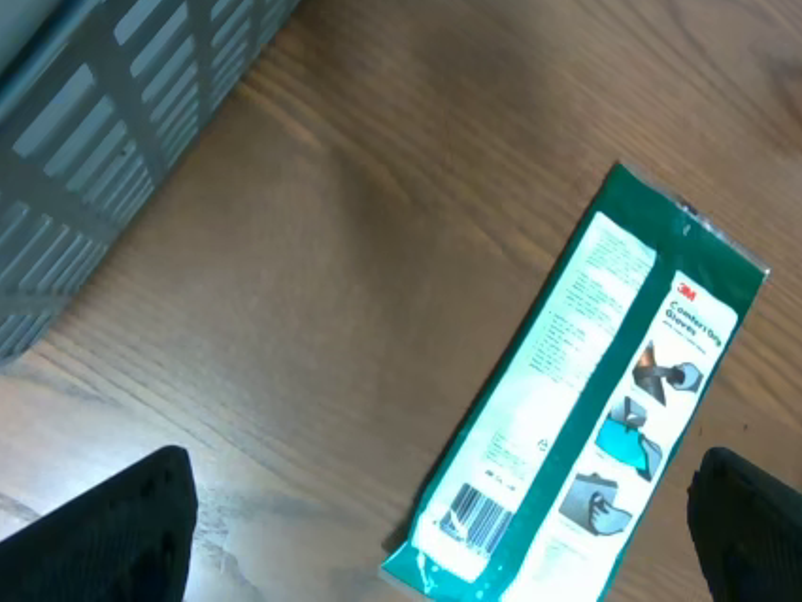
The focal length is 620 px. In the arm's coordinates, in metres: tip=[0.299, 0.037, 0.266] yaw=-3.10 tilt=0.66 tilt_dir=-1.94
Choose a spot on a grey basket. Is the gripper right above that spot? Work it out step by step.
Grey basket: at (19, 180)
Where the gripper would land: (300, 385)
Error right in the picture ≈ -0.086 m
Error up in the picture ≈ 0.061 m
Picture right, in the arm's axes = (cos(yaw), sin(yaw)) = (cos(-3.10), sin(-3.10)) = (-0.999, -0.042)
Picture up, in the arm's axes = (-sin(yaw), cos(yaw)) = (0.042, -0.999)
Move = error right · picture right + error up · picture up = -0.086 · (-0.999, -0.042) + 0.061 · (0.042, -0.999) = (0.088, -0.057) m
New position = tip + move = (0.299, 0.037) + (0.088, -0.057) = (0.387, -0.020) m
Length of the move = √(0.088² + (-0.057)²) = 0.105 m
Lined up (within 0.02 m)? 0.105 ≥ 0.02, so no
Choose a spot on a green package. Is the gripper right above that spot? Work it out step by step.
Green package: at (548, 476)
Where the gripper would land: (300, 385)
Error right in the picture ≈ 0.149 m
Error up in the picture ≈ -0.055 m
Picture right, in the arm's axes = (cos(yaw), sin(yaw)) = (cos(-3.10), sin(-3.10)) = (-0.999, -0.042)
Picture up, in the arm's axes = (-sin(yaw), cos(yaw)) = (0.042, -0.999)
Move = error right · picture right + error up · picture up = 0.149 · (-0.999, -0.042) + (-0.055) · (0.042, -0.999) = (-0.151, 0.049) m
New position = tip + move = (0.299, 0.037) + (-0.151, 0.049) = (0.148, 0.086) m
Length of the move = √((-0.151)² + 0.049²) = 0.159 m
Lined up (within 0.02 m)? 0.159 ≥ 0.02, so no
